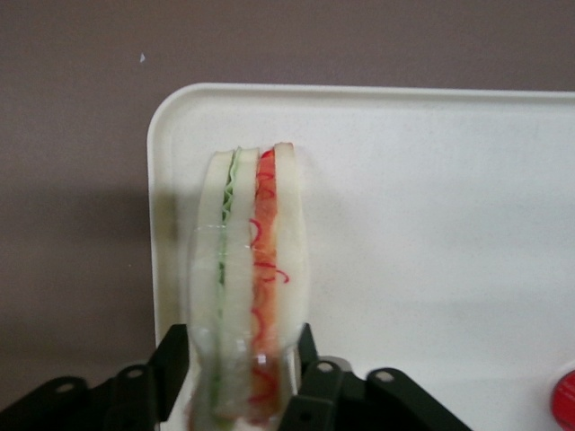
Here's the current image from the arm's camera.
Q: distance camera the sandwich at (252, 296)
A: 5.4 in
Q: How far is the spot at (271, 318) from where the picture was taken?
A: 5.4 in
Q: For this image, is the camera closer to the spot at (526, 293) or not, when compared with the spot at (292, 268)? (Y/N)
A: N
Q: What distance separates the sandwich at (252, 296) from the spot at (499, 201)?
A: 6.7 in
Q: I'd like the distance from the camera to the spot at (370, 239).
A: 8.5 in
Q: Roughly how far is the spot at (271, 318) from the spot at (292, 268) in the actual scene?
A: 0.9 in
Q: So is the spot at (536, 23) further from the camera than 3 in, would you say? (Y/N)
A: Y
